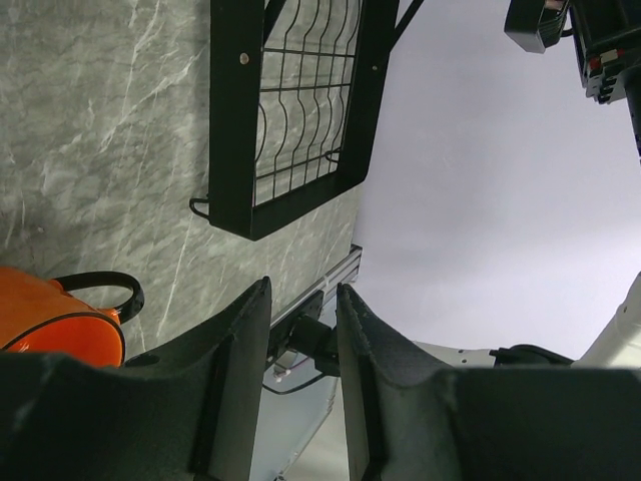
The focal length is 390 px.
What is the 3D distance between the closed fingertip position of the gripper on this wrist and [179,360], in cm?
7.8

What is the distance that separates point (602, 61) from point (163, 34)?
31.6 centimetres

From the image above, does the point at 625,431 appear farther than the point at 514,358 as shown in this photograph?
No

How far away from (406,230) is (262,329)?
74.2 cm

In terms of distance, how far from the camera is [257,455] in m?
0.77

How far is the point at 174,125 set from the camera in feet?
1.09

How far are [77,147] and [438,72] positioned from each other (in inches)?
24.79

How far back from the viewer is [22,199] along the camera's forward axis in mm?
248

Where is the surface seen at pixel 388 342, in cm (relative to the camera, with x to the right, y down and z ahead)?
(1.6, 2.2, 8.8)

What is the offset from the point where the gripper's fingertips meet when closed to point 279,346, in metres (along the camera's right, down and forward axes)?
(-0.060, 0.157, 0.513)

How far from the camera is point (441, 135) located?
2.429 ft

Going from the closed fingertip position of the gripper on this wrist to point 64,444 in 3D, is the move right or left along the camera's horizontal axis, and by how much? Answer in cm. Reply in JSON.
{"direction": "left", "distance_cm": 1.9}

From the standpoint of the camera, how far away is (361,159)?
0.57 m

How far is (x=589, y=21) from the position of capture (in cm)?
27.5

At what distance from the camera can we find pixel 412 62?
0.72 meters

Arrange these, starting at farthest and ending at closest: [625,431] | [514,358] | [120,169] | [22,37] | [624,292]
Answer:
[624,292] → [514,358] → [120,169] → [22,37] → [625,431]

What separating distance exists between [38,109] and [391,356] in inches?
10.53

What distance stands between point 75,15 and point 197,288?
27.2 centimetres

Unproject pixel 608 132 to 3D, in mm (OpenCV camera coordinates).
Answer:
(458, -175, 614)

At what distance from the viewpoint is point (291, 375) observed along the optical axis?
0.77 m

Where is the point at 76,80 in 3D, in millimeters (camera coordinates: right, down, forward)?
(-158, -106, 252)

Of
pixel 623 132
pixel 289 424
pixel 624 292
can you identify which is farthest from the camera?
pixel 289 424

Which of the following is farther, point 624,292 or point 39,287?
point 624,292

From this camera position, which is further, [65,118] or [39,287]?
[65,118]

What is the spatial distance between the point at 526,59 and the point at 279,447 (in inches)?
35.69

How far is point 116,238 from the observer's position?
1.048 feet

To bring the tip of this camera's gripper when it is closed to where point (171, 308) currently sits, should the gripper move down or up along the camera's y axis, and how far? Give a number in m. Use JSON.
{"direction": "down", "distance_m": 0.050}
